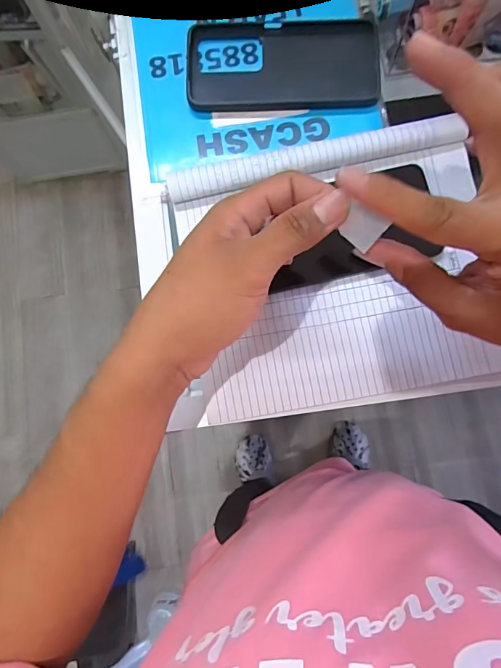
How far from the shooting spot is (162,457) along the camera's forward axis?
1354 millimetres

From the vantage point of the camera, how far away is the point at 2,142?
1512 millimetres

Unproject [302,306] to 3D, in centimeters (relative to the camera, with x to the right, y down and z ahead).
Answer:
(4.2, -2.3, 33.8)

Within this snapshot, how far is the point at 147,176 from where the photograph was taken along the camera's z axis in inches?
14.43

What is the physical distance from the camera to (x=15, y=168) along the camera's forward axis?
1525mm

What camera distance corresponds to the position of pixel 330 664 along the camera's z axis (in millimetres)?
183

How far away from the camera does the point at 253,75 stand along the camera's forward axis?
38.1cm

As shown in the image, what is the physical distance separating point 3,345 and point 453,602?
5.119 feet

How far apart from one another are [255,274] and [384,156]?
0.681ft

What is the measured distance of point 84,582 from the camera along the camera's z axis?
260 mm

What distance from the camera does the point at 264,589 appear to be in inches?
9.69

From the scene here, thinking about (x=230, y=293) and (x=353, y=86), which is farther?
(x=353, y=86)

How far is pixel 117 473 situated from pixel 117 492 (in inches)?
0.66

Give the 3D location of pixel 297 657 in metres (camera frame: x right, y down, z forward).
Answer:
(0.021, 0.144, 0.186)

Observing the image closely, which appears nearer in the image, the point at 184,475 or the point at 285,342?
the point at 285,342

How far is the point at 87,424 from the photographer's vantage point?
0.766ft

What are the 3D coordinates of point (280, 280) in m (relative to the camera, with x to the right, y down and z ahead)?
(0.030, -0.053, 0.414)

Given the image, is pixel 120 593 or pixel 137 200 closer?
pixel 137 200

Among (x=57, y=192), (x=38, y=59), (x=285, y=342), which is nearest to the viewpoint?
(x=285, y=342)

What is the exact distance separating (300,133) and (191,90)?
105 mm

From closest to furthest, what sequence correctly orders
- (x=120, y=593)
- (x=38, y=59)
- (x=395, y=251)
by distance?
1. (x=395, y=251)
2. (x=38, y=59)
3. (x=120, y=593)

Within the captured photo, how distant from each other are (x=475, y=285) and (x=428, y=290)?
0.02 metres

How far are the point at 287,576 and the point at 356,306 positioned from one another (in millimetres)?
198
